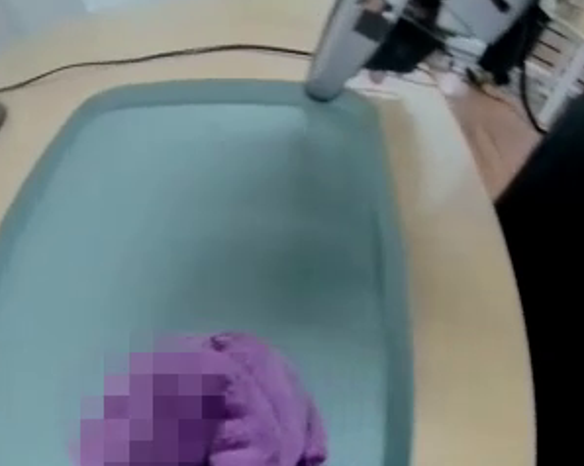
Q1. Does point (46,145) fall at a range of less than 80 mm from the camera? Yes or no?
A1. no

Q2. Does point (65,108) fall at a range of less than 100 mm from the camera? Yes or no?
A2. no

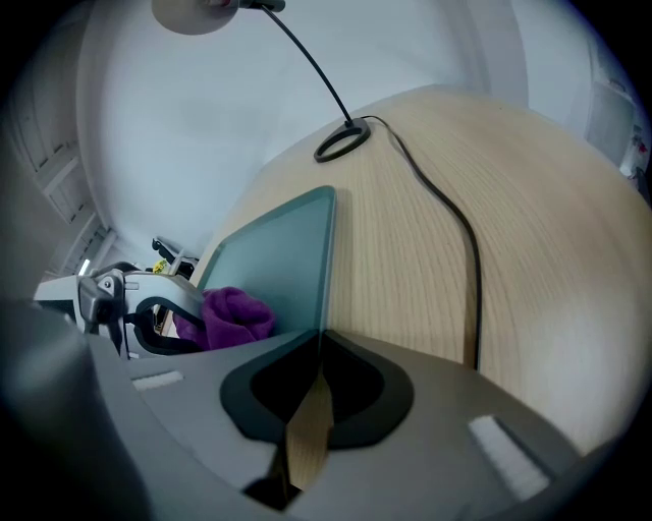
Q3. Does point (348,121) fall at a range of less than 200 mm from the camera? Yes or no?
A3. no

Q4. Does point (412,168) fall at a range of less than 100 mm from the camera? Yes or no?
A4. no

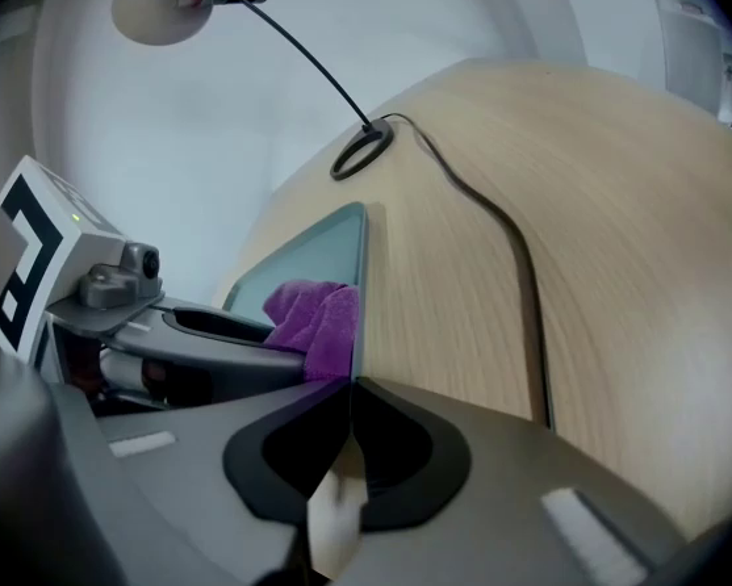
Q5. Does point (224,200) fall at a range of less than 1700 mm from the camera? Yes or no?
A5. yes

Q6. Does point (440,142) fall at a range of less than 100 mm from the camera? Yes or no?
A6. no

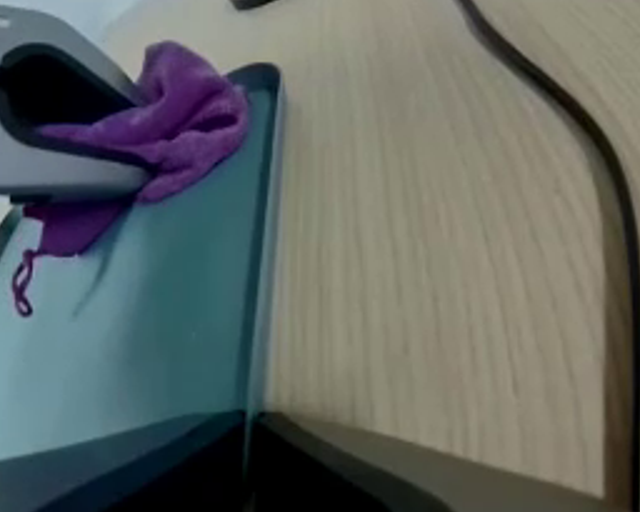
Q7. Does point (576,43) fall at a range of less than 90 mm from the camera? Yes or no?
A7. no

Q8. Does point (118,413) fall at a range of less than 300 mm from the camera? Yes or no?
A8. yes

